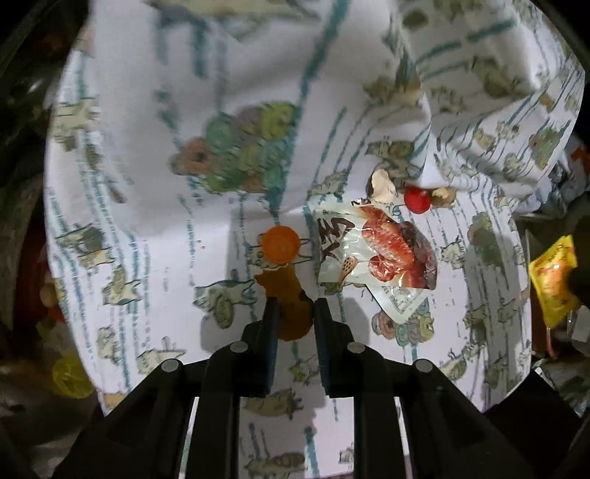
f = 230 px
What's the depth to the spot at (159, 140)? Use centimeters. 8.0 centimeters.
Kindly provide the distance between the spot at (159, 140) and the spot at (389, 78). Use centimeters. 11.0 centimeters.
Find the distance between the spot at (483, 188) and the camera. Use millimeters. 226 millimeters.
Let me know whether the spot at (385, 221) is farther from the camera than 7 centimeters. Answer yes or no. Yes.
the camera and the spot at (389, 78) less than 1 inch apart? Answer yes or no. No.
